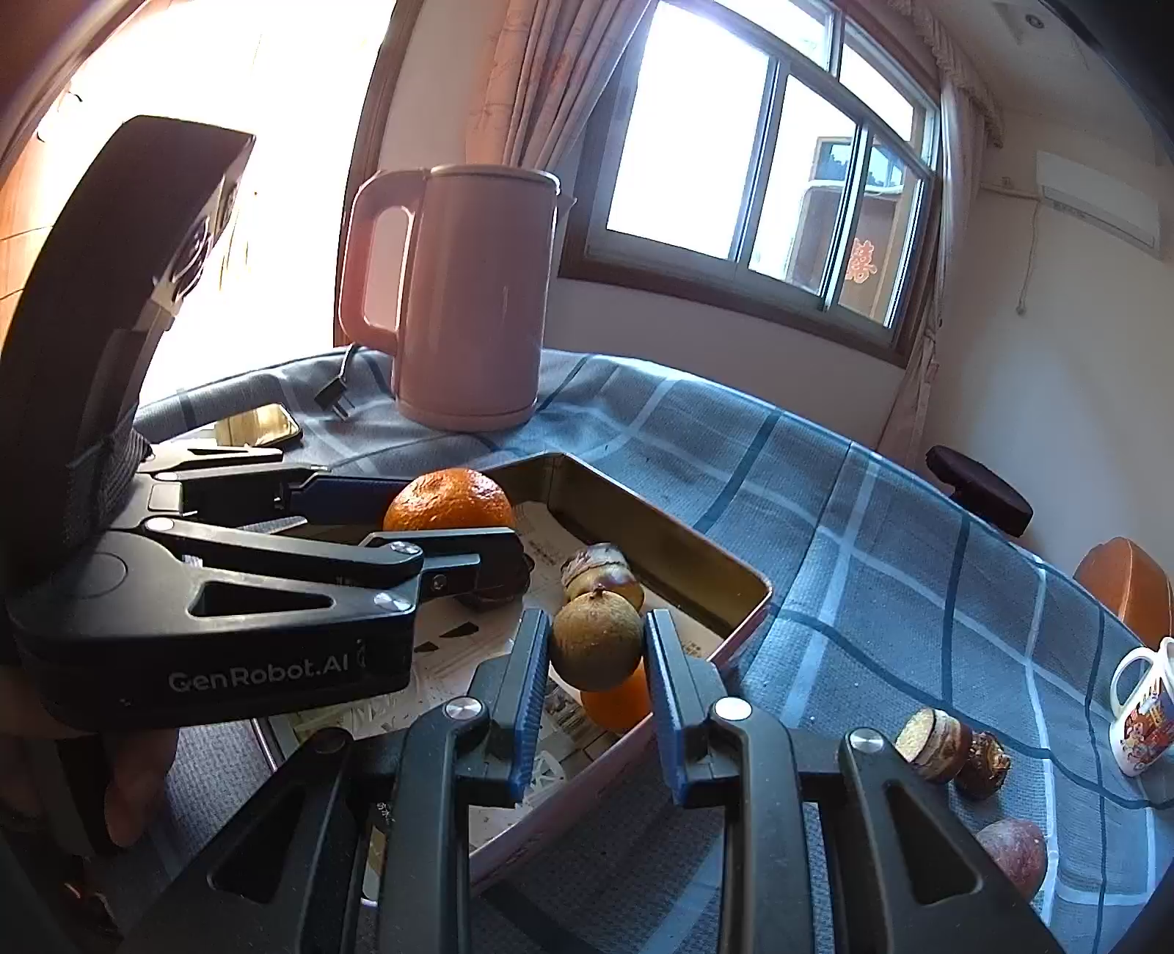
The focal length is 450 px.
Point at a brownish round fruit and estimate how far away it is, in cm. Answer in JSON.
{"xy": [596, 647], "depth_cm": 10.8}
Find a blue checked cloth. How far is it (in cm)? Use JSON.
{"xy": [902, 604], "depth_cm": 26.2}
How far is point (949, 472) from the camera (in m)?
1.482
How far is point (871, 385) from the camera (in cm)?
177.4
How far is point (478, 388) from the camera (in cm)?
36.4
